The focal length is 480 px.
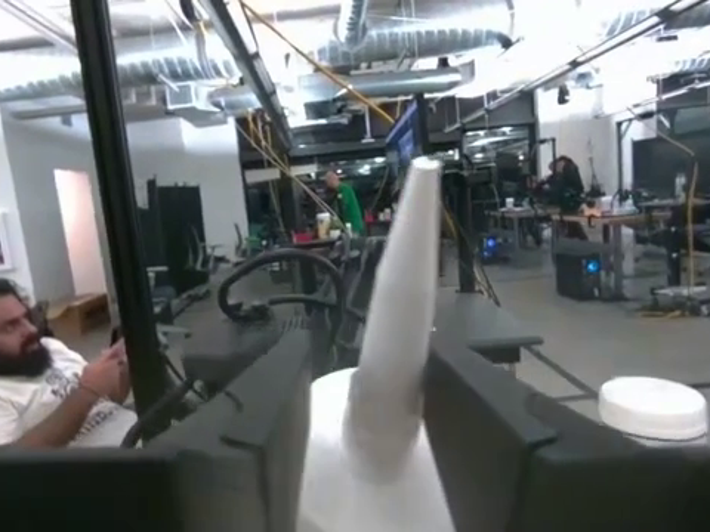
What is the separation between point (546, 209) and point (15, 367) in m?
5.745

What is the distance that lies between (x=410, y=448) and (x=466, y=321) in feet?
3.653

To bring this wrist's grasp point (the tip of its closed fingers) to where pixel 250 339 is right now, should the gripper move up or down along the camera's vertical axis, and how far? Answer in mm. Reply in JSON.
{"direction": "down", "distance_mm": 35}

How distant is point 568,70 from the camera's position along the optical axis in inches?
214.65

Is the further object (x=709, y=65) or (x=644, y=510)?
(x=709, y=65)

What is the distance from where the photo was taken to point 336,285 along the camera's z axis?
516 mm

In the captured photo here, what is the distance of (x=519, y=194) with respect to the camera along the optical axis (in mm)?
6032

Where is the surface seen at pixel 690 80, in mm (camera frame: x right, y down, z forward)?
(3435, -1909, 5126)

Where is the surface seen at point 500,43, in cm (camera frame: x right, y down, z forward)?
(137.4, -211.2, 462.7)

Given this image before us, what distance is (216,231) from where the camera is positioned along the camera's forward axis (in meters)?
5.634

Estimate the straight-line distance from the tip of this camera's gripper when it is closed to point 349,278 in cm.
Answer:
41.3

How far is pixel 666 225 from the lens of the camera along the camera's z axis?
4780 millimetres

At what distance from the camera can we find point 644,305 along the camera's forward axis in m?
4.662

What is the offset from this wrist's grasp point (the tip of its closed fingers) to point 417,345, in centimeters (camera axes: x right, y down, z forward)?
(0.9, -0.4, -1.5)

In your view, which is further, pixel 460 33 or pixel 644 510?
pixel 460 33

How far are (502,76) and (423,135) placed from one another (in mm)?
5397

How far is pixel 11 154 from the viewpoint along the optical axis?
4.599 metres

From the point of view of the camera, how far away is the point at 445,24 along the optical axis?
4.404 m

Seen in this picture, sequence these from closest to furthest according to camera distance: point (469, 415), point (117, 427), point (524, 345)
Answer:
point (469, 415)
point (524, 345)
point (117, 427)

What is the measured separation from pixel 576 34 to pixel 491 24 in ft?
2.965

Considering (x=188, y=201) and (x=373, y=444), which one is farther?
(x=188, y=201)

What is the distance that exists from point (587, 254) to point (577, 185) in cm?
109.5

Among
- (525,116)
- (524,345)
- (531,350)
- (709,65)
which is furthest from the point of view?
(525,116)

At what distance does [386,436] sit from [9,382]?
1.415 m

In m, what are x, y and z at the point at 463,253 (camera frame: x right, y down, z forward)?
(0.325, -0.038, 1.473)

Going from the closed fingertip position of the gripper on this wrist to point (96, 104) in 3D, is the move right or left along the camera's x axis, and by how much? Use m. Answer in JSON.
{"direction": "left", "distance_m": 0.324}

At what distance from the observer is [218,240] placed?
564.7 cm
